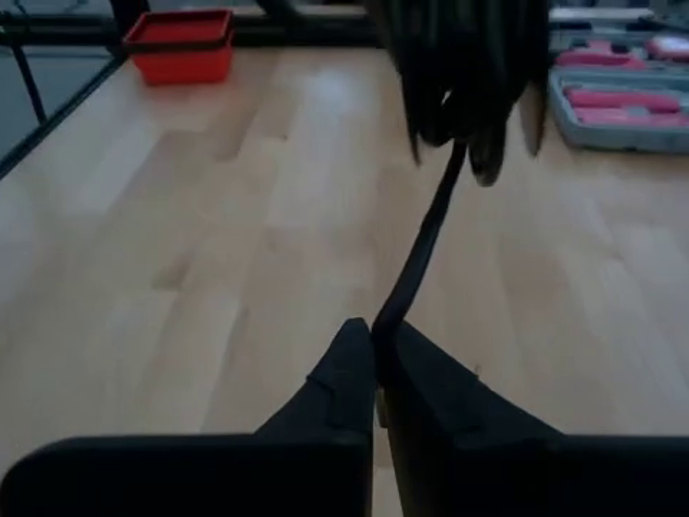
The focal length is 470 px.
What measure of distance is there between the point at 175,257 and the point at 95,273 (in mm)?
55

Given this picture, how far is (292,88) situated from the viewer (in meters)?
0.53

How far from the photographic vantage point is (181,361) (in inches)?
10.52

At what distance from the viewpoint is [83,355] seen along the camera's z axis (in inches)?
10.60

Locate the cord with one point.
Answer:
(424, 252)

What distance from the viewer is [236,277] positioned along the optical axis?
1.035 ft

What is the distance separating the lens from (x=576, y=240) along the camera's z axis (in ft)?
1.13

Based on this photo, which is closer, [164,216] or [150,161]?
[164,216]

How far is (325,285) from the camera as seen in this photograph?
31.1cm

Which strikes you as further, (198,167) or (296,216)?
(198,167)

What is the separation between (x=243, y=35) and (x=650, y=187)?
0.51m

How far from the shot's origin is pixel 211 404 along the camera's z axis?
248mm

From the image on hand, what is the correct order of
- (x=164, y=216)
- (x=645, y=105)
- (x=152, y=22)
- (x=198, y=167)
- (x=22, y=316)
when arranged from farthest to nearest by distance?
(x=152, y=22)
(x=645, y=105)
(x=198, y=167)
(x=164, y=216)
(x=22, y=316)

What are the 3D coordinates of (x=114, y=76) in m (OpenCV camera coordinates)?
(-0.278, -0.219, 0.557)

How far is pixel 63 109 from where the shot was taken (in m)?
0.49

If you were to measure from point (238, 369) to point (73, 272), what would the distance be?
14.9 centimetres

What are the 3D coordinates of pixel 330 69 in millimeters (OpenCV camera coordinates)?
(-17, -228, 567)

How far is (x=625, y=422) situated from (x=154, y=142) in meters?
0.43
